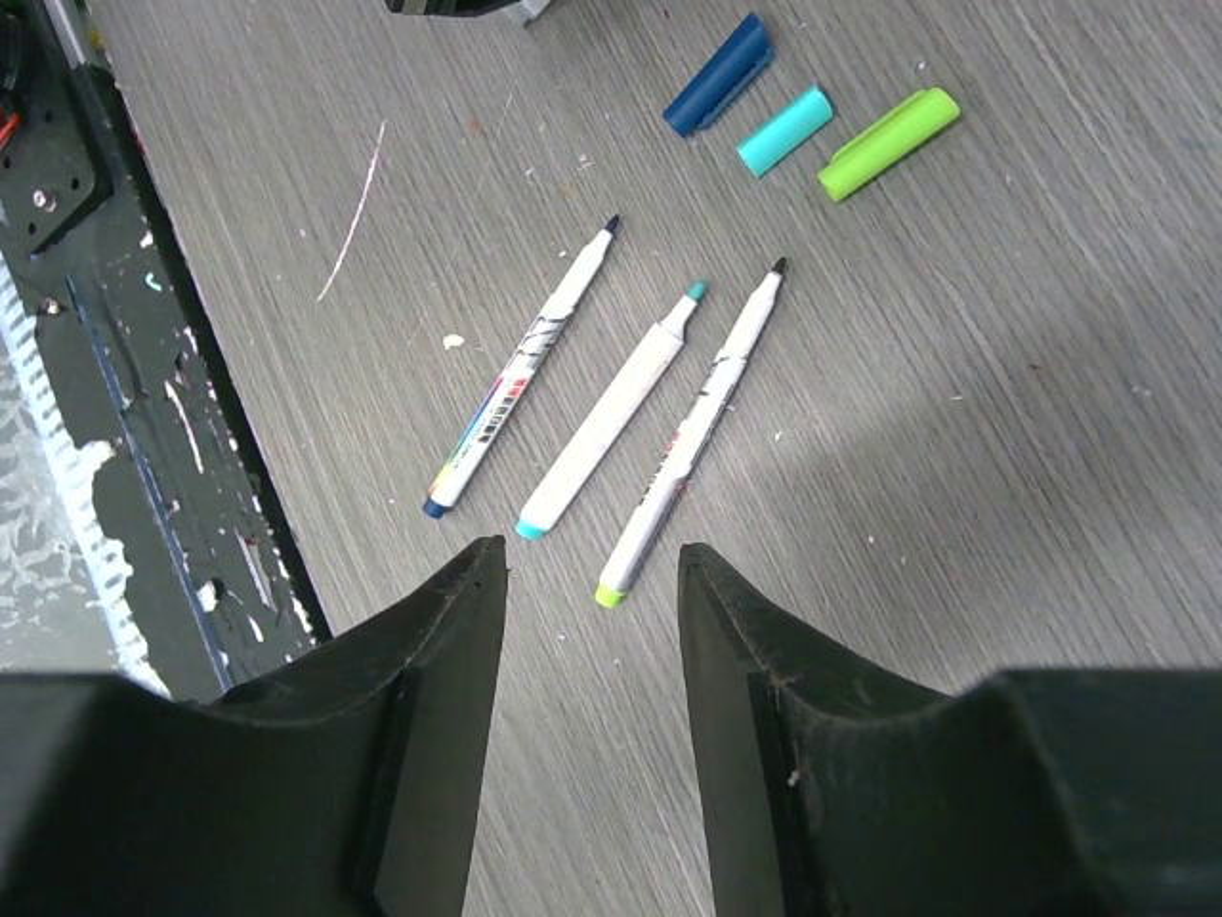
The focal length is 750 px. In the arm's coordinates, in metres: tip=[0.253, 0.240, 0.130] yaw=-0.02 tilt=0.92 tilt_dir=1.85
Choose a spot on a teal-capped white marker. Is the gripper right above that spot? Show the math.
Teal-capped white marker: pixel (659, 344)
Spot straight below the gripper: (717, 515)
Error right in the image ~ -0.018 m
Error up in the image ~ 0.059 m
Image right, in the arm's axes = (cos(yaw), sin(yaw)) = (cos(-0.02), sin(-0.02)) = (1.000, -0.020)
Image up, in the arm's axes = (-sin(yaw), cos(yaw)) = (0.020, 1.000)
Move = error right * image right + error up * image up = -0.018 * (1.000, -0.020) + 0.059 * (0.020, 1.000) = (-0.017, 0.059) m
Target = tip + move = (0.253, 0.240) + (-0.017, 0.059) = (0.236, 0.299) m
Distance to move = sqrt((-0.017)**2 + 0.059**2) = 0.061 m
Lined up (within 0.02 m)? 0.061 >= 0.02, so no
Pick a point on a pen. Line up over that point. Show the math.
Pen: pixel (694, 434)
Spot straight below the gripper: (717, 515)
Error right in the image ~ -0.007 m
Error up in the image ~ 0.028 m
Image right, in the arm's axes = (cos(yaw), sin(yaw)) = (cos(-0.02), sin(-0.02)) = (1.000, -0.020)
Image up, in the arm's axes = (-sin(yaw), cos(yaw)) = (0.020, 1.000)
Move = error right * image right + error up * image up = -0.007 * (1.000, -0.020) + 0.028 * (0.020, 1.000) = (-0.006, 0.028) m
Target = tip + move = (0.253, 0.240) + (-0.006, 0.028) = (0.247, 0.268) m
Distance to move = sqrt((-0.006)**2 + 0.028**2) = 0.029 m
Lined up already (within 0.02 m)? 0.029 >= 0.02, so no
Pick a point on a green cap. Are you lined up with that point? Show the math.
Green cap: pixel (927, 113)
Spot straight below the gripper: (717, 515)
Error right in the image ~ 0.067 m
Error up in the image ~ 0.121 m
Image right, in the arm's axes = (cos(yaw), sin(yaw)) = (cos(-0.02), sin(-0.02)) = (1.000, -0.020)
Image up, in the arm's axes = (-sin(yaw), cos(yaw)) = (0.020, 1.000)
Move = error right * image right + error up * image up = 0.067 * (1.000, -0.020) + 0.121 * (0.020, 1.000) = (0.069, 0.120) m
Target = tip + move = (0.253, 0.240) + (0.069, 0.120) = (0.322, 0.360) m
Distance to move = sqrt(0.069**2 + 0.120**2) = 0.138 m
Lined up (within 0.02 m)? 0.138 >= 0.02, so no
